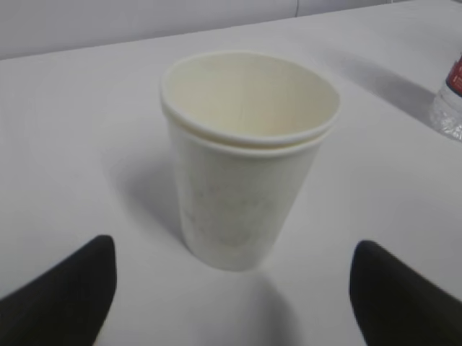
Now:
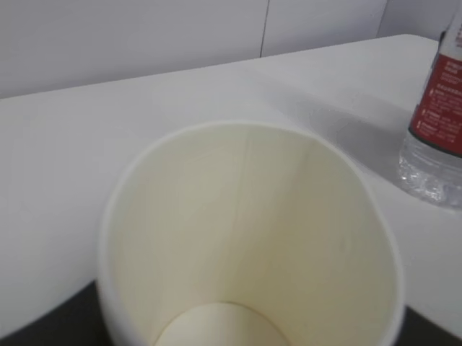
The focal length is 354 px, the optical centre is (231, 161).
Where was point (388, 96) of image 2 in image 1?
[429, 55]
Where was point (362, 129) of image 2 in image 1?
[403, 83]
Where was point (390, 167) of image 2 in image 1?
[425, 114]
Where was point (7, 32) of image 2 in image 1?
out of view
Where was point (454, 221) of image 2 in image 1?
out of view
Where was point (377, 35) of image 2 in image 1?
out of view
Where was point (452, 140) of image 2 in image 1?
out of view
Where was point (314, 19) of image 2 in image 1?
out of view
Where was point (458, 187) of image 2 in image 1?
out of view
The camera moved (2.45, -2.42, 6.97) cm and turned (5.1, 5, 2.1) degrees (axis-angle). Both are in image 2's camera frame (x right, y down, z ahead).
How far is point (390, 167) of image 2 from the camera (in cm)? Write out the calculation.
Match in image 1: (425, 114)
Lens distortion: small
Corrected for the turn = (425, 114) rotated by (-5.1, -5, -2.1) degrees = (384, 141)
Shift in y = 141 - 167 = -26 px
Pixels from centre = 141 - 161 = -20 px
Depth = (focal length · move down - pixels from centre · move ahead) / shift = (354 · (-2.42) - (-20) · 6.97) / (-26) = (-856.68 - (-139.4)) / (-26) = -717.28 / (-26) = 27.6 cm
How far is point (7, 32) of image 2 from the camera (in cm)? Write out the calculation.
Match in image 1: out of view, so can't triangulate
Estimated depth ≈ 29.7 cm
